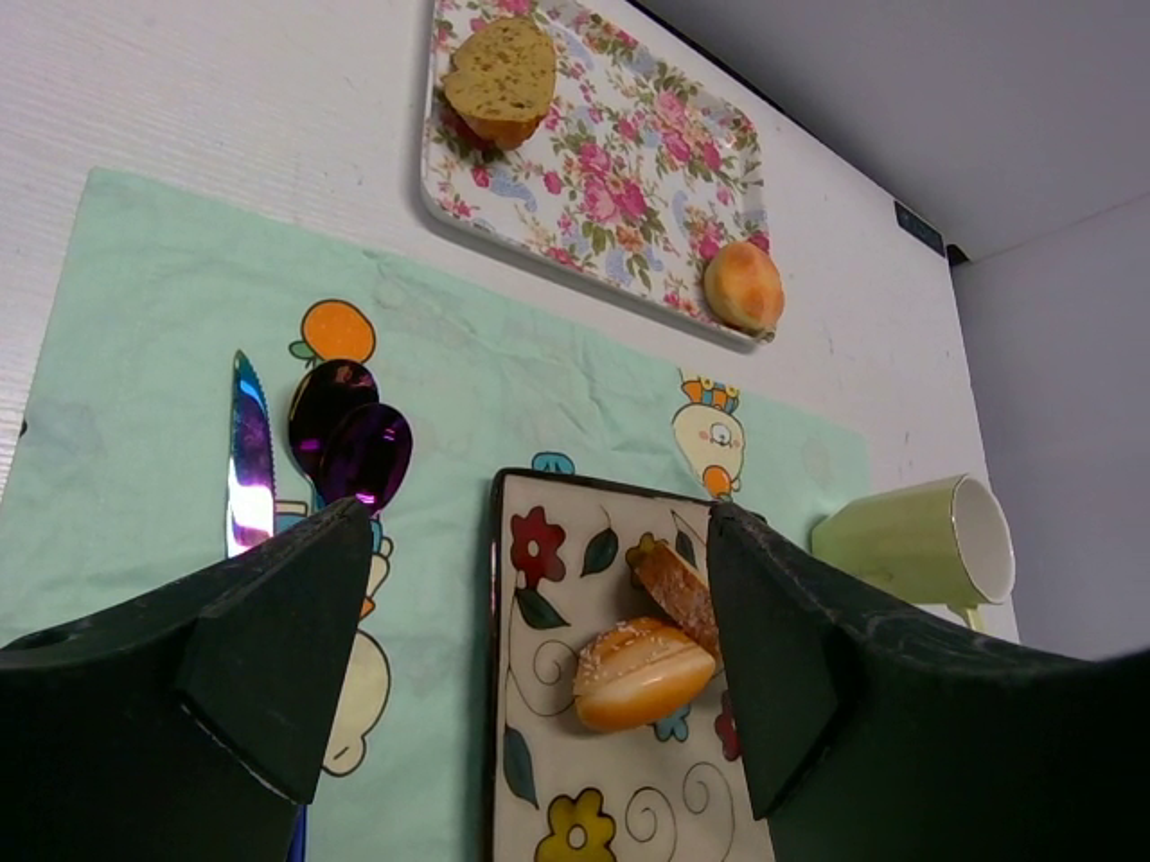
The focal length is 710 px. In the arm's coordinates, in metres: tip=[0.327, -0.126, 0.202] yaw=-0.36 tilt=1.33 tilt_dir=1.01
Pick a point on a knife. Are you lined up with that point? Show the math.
Knife: pixel (248, 458)
Going straight down, the gripper lands at: (265, 608)
Gap right in the picture ≈ -0.016 m
Gap up in the picture ≈ 0.060 m
Picture right, in the arm's axes = (cos(yaw), sin(yaw)) = (cos(-0.36), sin(-0.36)) = (0.936, -0.352)
Picture up, in the arm's axes = (-sin(yaw), cos(yaw)) = (0.352, 0.936)
Move = gap right × picture right + gap up × picture up = -0.016 × (0.936, -0.352) + 0.060 × (0.352, 0.936) = (0.006, 0.062) m
New position = tip + move = (0.327, -0.126) + (0.006, 0.062) = (0.333, -0.064) m
Distance to move = √(0.006² + 0.062²) = 0.062 m
Lined up (within 0.02 m)? 0.062 ≥ 0.02, so no
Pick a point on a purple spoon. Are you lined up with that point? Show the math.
Purple spoon: pixel (351, 433)
Going straight down, the gripper lands at: (265, 608)
Gap right in the picture ≈ 0.018 m
Gap up in the picture ≈ 0.073 m
Picture right, in the arm's axes = (cos(yaw), sin(yaw)) = (cos(-0.36), sin(-0.36)) = (0.936, -0.352)
Picture up, in the arm's axes = (-sin(yaw), cos(yaw)) = (0.352, 0.936)
Move = gap right × picture right + gap up × picture up = 0.018 × (0.936, -0.352) + 0.073 × (0.352, 0.936) = (0.043, 0.062) m
New position = tip + move = (0.327, -0.126) + (0.043, 0.062) = (0.370, -0.064) m
Distance to move = √(0.043² + 0.062²) = 0.075 m
Lined up (within 0.02 m)? 0.075 ≥ 0.02, so no
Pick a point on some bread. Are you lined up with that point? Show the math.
Bread: pixel (681, 589)
Going straight down, the gripper lands at: (265, 608)
Gap right in the picture ≈ 0.179 m
Gap up in the picture ≈ 0.017 m
Picture right, in the arm's axes = (cos(yaw), sin(yaw)) = (cos(-0.36), sin(-0.36)) = (0.936, -0.352)
Picture up, in the arm's axes = (-sin(yaw), cos(yaw)) = (0.352, 0.936)
Move = gap right × picture right + gap up × picture up = 0.179 × (0.936, -0.352) + 0.017 × (0.352, 0.936) = (0.174, -0.047) m
New position = tip + move = (0.327, -0.126) + (0.174, -0.047) = (0.501, -0.173) m
Distance to move = √(0.174² + (-0.047)²) = 0.180 m
Lined up (within 0.02 m)? 0.180 ≥ 0.02, so no
